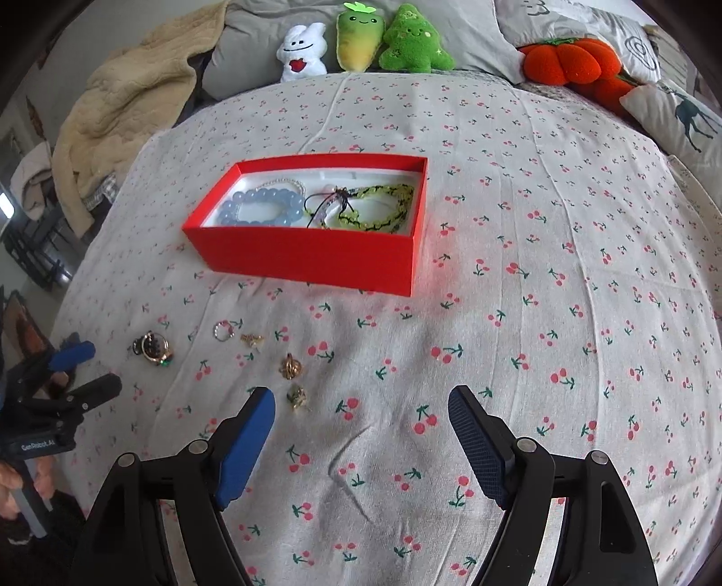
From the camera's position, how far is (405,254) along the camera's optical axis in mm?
151

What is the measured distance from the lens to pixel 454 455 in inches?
5.05

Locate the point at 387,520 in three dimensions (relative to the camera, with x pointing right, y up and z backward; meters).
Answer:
(0.013, -0.102, -0.112)

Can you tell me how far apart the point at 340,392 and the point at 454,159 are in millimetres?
248

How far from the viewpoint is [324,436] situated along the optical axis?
0.144 m

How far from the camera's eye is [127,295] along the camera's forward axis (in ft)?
0.742

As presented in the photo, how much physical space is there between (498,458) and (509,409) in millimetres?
86

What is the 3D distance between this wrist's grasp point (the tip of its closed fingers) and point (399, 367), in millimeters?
39

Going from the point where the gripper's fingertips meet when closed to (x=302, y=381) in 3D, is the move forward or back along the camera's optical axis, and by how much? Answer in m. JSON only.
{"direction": "forward", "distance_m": 0.036}

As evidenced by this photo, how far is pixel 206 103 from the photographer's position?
60.9cm

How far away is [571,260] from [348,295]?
0.602 feet

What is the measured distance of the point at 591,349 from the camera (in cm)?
14.1

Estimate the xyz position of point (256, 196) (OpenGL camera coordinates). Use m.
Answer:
(-0.087, 0.100, -0.202)

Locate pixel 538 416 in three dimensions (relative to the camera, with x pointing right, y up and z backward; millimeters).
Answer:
(103, -58, -132)

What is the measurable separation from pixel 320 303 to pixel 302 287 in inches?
0.89

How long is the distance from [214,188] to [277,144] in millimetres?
170

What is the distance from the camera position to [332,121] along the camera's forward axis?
1.064ft

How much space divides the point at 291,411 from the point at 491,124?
40.5cm

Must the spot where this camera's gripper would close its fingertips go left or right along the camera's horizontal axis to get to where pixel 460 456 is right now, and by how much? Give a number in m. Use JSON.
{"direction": "right", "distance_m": 0.051}

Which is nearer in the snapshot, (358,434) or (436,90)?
(358,434)

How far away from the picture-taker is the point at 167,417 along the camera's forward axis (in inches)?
6.15

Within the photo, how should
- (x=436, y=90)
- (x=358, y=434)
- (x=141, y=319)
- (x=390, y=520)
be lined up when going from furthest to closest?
(x=436, y=90) → (x=141, y=319) → (x=358, y=434) → (x=390, y=520)

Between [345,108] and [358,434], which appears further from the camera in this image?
[345,108]

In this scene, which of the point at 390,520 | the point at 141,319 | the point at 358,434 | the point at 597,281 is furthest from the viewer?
the point at 141,319

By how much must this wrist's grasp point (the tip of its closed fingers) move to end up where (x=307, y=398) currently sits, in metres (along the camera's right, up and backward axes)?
(-0.033, -0.012, -0.030)

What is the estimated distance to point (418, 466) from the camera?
12.8 cm
